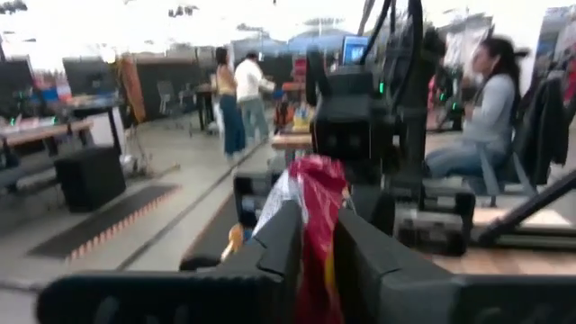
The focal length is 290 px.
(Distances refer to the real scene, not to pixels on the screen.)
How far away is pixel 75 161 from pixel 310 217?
3546mm

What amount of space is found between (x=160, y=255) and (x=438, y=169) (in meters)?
2.033

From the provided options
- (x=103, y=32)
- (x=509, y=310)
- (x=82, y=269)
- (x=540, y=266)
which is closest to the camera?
(x=509, y=310)

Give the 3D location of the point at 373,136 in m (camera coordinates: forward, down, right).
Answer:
(0.218, -0.021, 0.063)

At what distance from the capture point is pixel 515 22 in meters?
4.204

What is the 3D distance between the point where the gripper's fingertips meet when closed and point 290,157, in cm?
166.7

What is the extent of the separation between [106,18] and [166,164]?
260.4 cm

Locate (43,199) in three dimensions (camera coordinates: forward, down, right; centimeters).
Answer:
(339.2, 40.9, -289.9)

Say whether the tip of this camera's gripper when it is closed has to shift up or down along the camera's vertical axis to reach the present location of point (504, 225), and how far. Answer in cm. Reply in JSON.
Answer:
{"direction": "down", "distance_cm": 10.1}

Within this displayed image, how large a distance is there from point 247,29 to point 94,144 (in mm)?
3234

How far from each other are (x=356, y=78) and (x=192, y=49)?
6102 millimetres

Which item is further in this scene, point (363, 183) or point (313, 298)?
point (363, 183)

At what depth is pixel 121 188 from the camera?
136.71 inches

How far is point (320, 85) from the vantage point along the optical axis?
0.819ft

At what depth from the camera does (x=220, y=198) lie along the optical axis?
319.1cm

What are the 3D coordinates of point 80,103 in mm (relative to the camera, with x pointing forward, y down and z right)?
(3657, -781, -2655)

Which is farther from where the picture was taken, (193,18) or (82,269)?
(193,18)

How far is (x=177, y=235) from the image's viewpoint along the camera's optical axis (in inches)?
98.27

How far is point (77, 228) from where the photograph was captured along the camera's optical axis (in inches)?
107.18

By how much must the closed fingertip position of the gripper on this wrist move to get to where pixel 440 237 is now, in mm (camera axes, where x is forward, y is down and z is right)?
(111, 36, 105)

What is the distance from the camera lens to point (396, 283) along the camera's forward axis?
55 mm

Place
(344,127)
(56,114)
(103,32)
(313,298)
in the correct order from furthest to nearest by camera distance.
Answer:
(103,32) → (56,114) → (344,127) → (313,298)

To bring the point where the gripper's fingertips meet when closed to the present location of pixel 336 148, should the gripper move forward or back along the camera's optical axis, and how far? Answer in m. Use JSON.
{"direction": "forward", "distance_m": 0.121}

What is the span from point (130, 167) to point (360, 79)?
175.87 inches

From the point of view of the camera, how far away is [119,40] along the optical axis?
4.986m

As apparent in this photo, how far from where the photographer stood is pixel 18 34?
4.058 m

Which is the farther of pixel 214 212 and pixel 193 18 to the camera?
pixel 193 18
